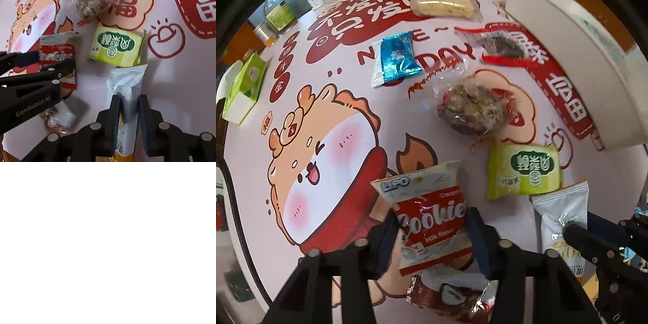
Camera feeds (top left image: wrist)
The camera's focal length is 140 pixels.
The breadth of the green packet @ (x=117, y=45) is about 4.0 cm.
